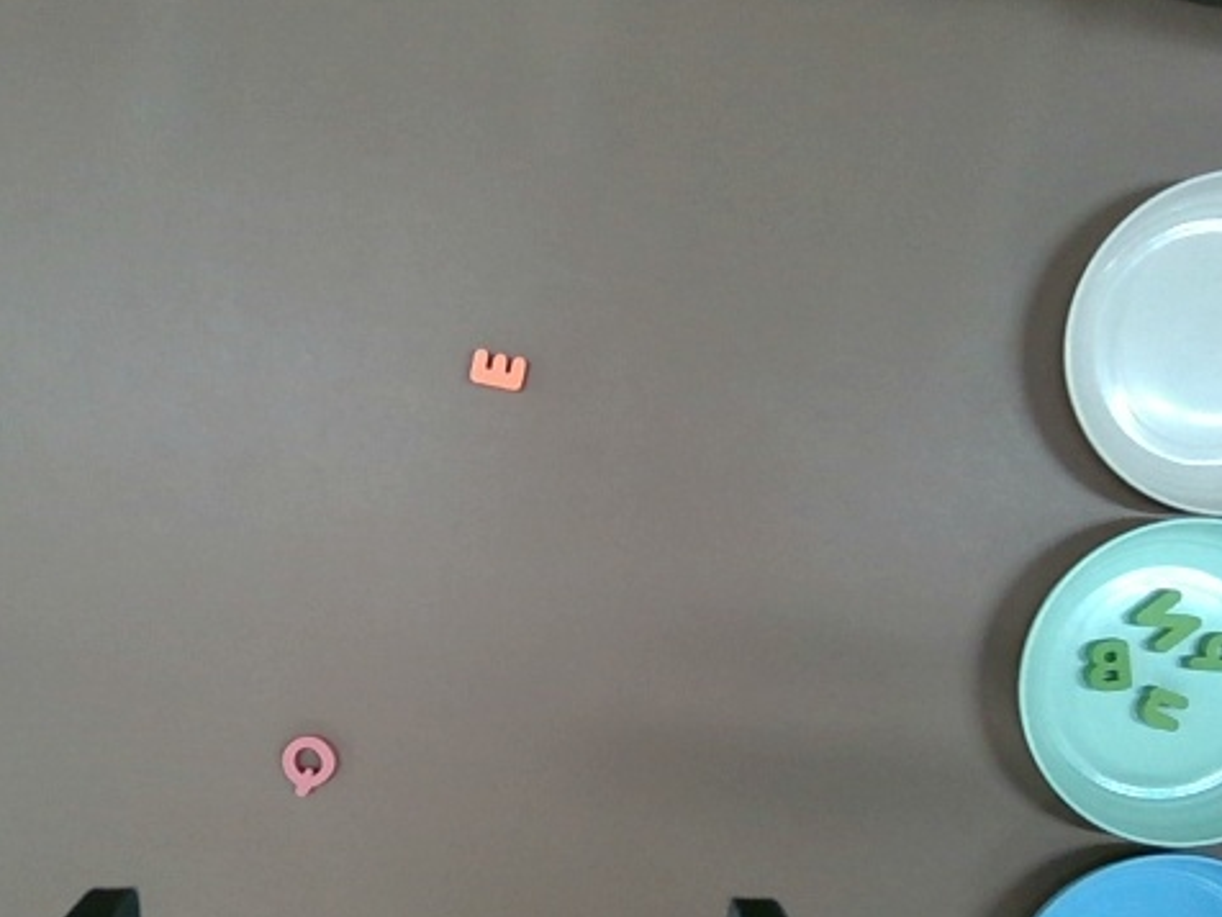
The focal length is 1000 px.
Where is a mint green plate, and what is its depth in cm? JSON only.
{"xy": [1166, 661], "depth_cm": 60.5}
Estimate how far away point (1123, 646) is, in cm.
60.2
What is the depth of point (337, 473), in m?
0.617
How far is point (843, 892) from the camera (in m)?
0.628
